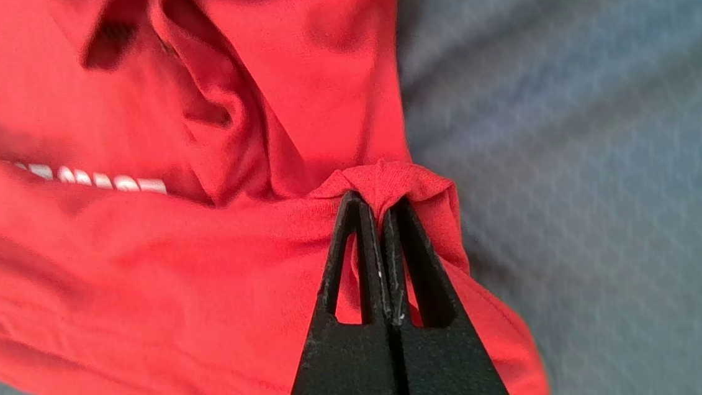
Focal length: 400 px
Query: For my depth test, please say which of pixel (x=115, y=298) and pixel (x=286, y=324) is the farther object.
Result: Pixel (x=115, y=298), I'd say.
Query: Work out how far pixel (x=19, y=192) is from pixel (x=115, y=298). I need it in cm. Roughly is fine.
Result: Looks like 6 cm.
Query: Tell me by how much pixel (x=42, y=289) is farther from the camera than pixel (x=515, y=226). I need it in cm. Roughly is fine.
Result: Something like 3 cm.
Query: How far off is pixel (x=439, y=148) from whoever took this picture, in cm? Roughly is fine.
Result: Pixel (x=439, y=148) sits about 15 cm away.
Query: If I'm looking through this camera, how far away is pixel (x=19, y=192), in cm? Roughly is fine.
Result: 17 cm, roughly.
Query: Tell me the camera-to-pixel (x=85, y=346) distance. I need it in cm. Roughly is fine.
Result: Around 18 cm.
